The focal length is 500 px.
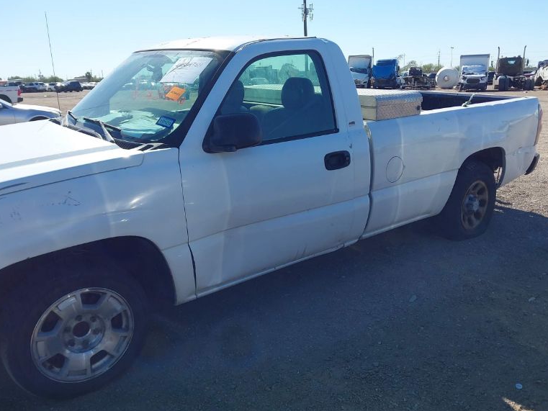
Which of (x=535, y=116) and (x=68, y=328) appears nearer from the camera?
(x=68, y=328)

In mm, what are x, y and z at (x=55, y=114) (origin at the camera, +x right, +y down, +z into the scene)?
(-5181, -2173, 11811)

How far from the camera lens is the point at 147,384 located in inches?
117

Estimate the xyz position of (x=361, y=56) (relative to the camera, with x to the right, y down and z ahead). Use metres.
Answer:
(5.82, -9.89, 33.00)

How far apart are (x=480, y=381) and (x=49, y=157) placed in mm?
2803

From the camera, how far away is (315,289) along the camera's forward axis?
4136mm

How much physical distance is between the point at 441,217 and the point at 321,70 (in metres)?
2.18

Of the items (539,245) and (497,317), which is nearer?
(497,317)

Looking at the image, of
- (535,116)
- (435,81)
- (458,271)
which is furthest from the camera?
(435,81)

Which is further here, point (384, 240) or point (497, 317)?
point (384, 240)

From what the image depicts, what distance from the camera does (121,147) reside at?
2952 mm

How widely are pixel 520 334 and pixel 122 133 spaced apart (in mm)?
3027

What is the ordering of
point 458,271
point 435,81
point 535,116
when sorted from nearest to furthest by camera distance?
point 458,271 < point 535,116 < point 435,81

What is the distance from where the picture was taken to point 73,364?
9.20 ft

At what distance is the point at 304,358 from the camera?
3.22 m

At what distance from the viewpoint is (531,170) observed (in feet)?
18.2

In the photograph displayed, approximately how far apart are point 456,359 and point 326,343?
83 centimetres

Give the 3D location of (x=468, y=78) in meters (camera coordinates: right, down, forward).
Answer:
(12.93, -8.48, 33.11)

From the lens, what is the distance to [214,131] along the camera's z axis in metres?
2.90

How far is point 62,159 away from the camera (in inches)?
107

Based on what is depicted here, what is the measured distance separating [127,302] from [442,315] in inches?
89.7

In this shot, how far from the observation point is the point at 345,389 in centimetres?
292

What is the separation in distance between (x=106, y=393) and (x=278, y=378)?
101 centimetres
